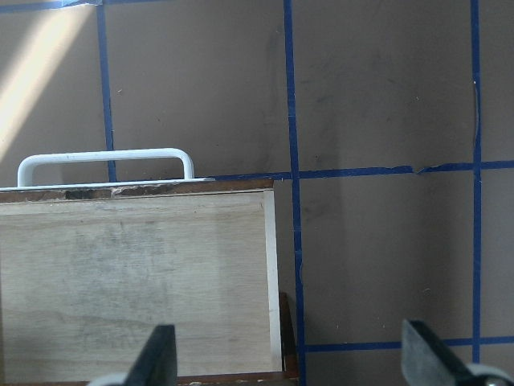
### Is the handle beyond where the jaws end up after a 5 inches advance along their pointing direction?
yep

### Up or down in my own frame, to aim at the handle?
up

### Sideways move to line up with the handle, please.
9.2 inches left

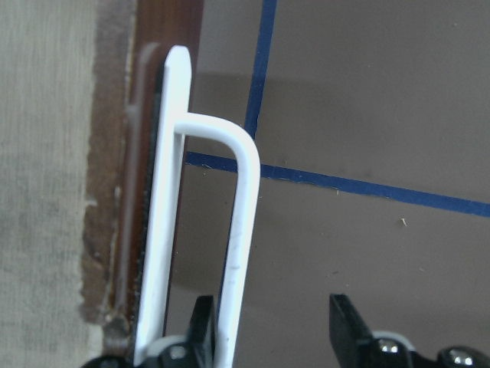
### Up or down in my own frame, to aim at the handle?
up

### Sideways move to line up with the handle, please.
1.3 inches left

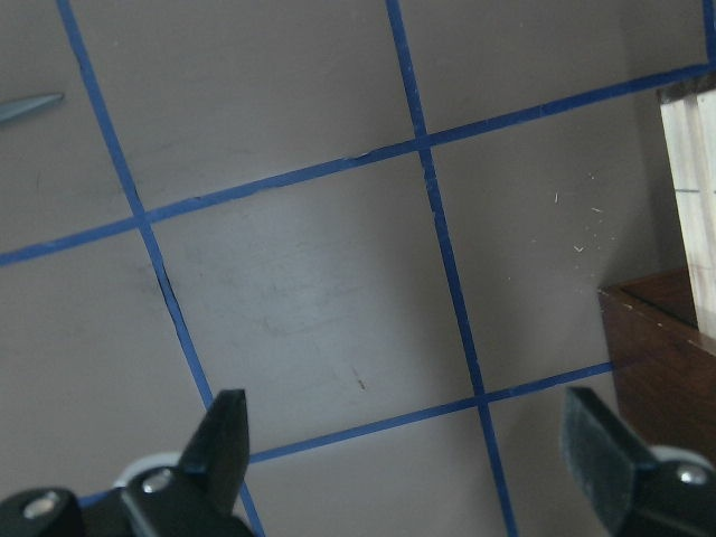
### Up or down in my own frame, to aim at the small grey-bladed scissors?
up

### Sideways move to line up with the small grey-bladed scissors, please.
11.4 inches left

